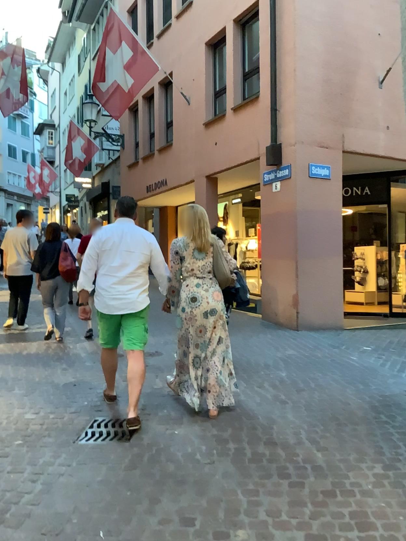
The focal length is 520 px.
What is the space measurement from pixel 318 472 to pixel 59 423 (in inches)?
77.6

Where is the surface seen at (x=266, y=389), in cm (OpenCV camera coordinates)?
(57, 106, 467)

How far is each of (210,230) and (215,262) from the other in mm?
268

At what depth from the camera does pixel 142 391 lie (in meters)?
4.72

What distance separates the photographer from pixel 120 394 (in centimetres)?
405

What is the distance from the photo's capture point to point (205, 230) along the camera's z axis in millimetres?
4209

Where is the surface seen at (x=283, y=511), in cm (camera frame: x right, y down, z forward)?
(40, 120, 261)

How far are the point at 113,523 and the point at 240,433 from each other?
4.36ft

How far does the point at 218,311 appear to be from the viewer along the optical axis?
4.12 m

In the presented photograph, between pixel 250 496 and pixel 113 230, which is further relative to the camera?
pixel 113 230

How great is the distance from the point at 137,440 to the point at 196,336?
3.07 ft

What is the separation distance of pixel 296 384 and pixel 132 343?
65.7 inches

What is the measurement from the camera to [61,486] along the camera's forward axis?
116 inches

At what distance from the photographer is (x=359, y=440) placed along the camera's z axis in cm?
348

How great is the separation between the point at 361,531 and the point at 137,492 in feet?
3.84

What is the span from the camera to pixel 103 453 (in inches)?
134

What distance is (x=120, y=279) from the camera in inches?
157

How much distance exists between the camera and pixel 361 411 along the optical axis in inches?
160

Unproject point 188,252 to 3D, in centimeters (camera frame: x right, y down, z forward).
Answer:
(-11, -14, 417)
